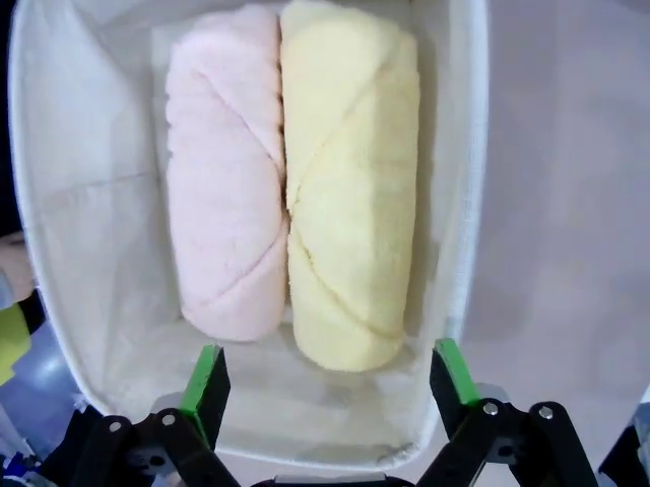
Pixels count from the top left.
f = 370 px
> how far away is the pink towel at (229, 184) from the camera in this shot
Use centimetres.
about 21 cm
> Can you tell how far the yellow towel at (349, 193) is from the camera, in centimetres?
about 19 cm
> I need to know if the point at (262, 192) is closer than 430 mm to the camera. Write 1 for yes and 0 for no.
1
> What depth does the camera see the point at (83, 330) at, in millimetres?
about 197 mm
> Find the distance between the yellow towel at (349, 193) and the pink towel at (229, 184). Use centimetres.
about 7 cm
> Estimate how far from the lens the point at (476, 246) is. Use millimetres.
about 266 mm
